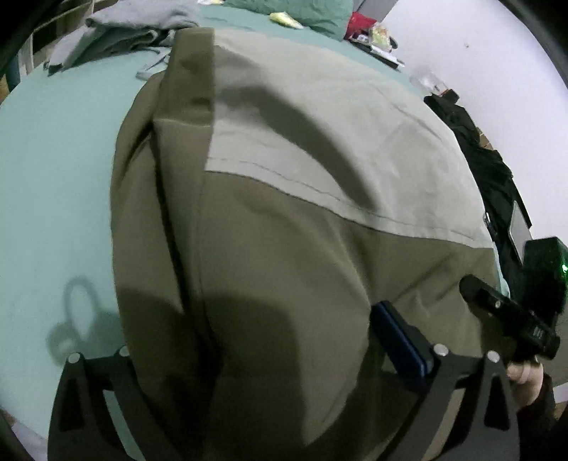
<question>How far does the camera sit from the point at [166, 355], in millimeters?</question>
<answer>63 mm.</answer>
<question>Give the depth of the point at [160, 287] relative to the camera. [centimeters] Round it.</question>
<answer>7 cm.</answer>
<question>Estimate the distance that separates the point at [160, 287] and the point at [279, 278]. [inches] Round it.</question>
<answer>2 in.</answer>
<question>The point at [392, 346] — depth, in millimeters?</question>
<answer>82 mm.</answer>
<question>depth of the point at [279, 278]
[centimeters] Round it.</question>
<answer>8 cm.</answer>
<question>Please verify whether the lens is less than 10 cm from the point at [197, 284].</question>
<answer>Yes.</answer>
